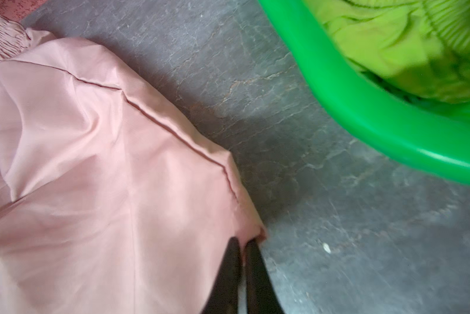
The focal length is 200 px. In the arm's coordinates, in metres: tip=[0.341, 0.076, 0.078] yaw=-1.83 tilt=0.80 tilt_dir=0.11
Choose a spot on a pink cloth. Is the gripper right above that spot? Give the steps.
Pink cloth: pixel (106, 204)
Going straight down, the gripper lands at: (237, 249)
Error right in the picture: about -0.148 m
Error up in the picture: about 0.015 m
Picture right, in the arm's axes = (cos(yaw), sin(yaw)) = (cos(-1.83), sin(-1.83)) = (-0.256, -0.967)
Picture up, in the arm's axes = (-sin(yaw), cos(yaw)) = (0.967, -0.256)
Move = error right * picture right + error up * picture up = -0.148 * (-0.256, -0.967) + 0.015 * (0.967, -0.256) = (0.052, 0.139) m
New position = tip + move = (0.341, 0.076) + (0.052, 0.139) = (0.393, 0.215) m
Distance to move = sqrt(0.052^2 + 0.139^2) = 0.148 m
Lined up (within 0.02 m)? 0.148 >= 0.02, so no
